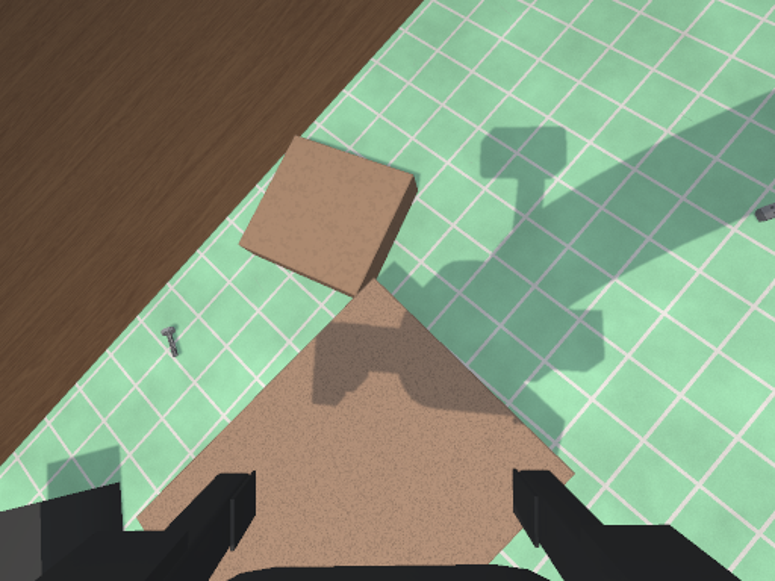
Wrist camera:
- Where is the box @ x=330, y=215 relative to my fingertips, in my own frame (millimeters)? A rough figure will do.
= left: 36; up: 126; forward: 131
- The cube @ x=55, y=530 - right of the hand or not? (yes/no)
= no
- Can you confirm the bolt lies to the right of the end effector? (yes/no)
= no
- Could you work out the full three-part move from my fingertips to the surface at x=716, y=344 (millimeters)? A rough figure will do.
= right: 193; up: 44; forward: 93
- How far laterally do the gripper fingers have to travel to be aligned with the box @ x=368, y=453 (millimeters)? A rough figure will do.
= left: 8
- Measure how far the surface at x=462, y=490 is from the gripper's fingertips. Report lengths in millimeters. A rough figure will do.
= 75
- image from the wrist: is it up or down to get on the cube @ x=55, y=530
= down
